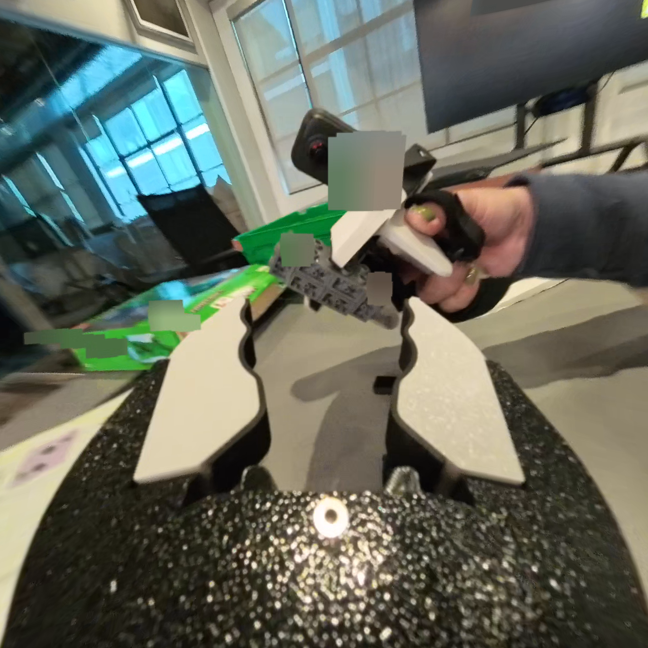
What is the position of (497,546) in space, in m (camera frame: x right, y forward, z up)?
(0.028, 0.047, -0.036)

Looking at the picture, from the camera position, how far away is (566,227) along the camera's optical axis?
0.177 m

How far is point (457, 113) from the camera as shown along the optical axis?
206.9 cm

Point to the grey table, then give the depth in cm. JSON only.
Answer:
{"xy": [598, 432], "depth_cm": 17.8}

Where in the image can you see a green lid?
(295,227)

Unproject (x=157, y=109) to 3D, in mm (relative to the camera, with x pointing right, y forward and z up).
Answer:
(-2360, 4009, 3041)

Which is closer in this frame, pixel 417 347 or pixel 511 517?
pixel 511 517

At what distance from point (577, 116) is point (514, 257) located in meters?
3.703

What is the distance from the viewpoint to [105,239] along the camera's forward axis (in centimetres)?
327.5

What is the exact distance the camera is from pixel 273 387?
12.43 inches

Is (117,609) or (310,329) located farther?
(310,329)

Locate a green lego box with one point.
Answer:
(171, 309)

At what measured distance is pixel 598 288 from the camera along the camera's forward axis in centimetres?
30.0

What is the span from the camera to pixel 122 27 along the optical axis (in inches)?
100.58

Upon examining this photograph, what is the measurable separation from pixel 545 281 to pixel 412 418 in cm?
33.7

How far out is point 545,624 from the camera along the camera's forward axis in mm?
40

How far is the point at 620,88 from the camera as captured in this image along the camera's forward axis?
8.165 feet

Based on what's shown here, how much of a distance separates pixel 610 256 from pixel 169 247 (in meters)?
3.966

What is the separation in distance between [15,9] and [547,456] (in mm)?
3584

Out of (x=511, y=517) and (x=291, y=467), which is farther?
(x=291, y=467)
